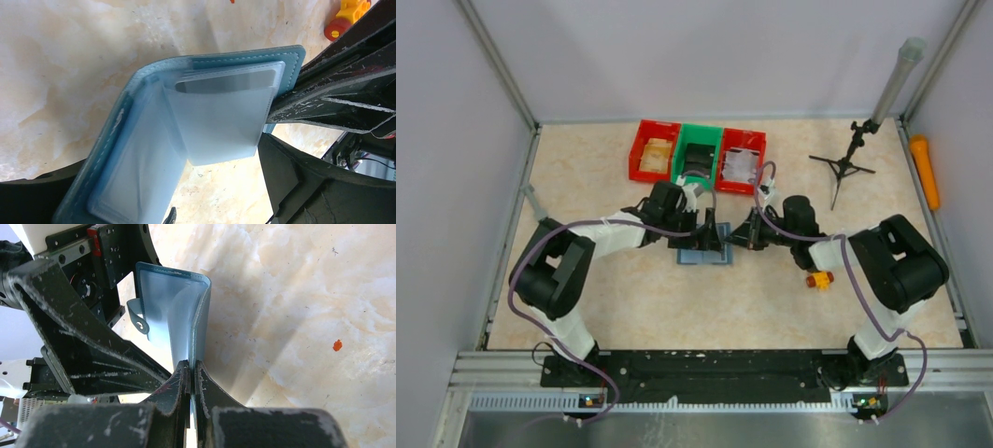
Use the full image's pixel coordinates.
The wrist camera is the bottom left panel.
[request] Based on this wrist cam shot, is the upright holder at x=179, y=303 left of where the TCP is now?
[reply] yes
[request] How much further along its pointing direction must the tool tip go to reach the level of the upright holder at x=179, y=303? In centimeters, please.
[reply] 6.9 centimeters
